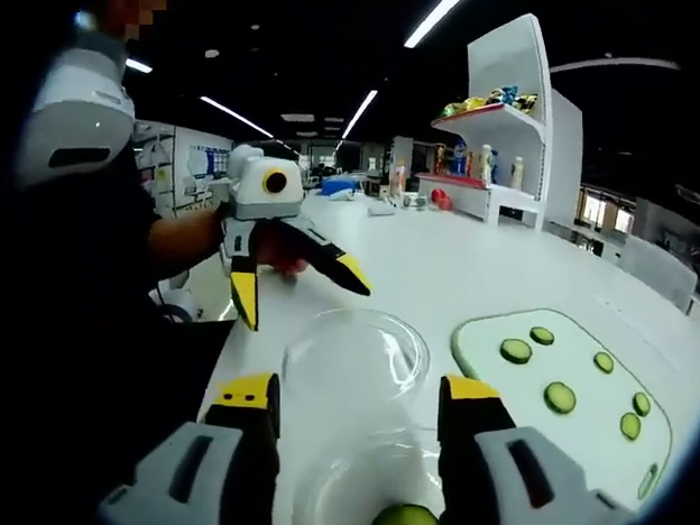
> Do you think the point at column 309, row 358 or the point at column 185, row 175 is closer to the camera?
point at column 309, row 358
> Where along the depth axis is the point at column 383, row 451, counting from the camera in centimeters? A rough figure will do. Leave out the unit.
10
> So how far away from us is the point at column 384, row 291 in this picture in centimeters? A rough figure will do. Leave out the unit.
29
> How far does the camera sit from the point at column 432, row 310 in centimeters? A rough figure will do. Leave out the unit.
25
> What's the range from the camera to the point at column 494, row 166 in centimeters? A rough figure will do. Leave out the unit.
106
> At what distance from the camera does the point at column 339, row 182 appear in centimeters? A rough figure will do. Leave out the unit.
124
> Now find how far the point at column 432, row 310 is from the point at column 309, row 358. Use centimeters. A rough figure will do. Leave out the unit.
15
